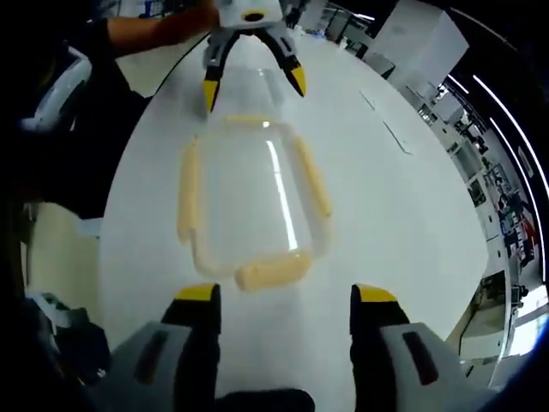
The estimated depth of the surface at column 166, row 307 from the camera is 12.2 centimetres.
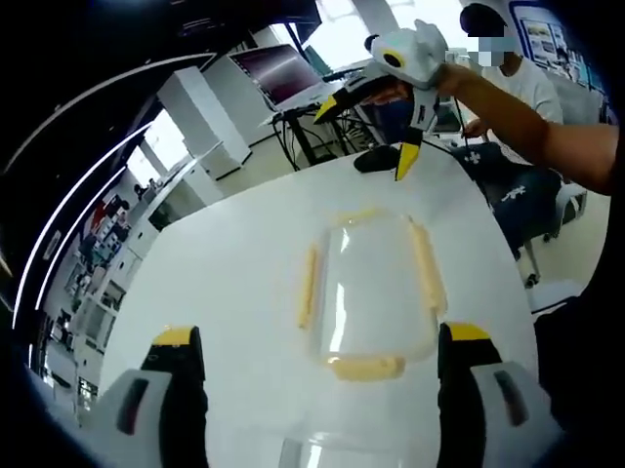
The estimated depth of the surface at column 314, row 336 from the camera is 21.2 centimetres.
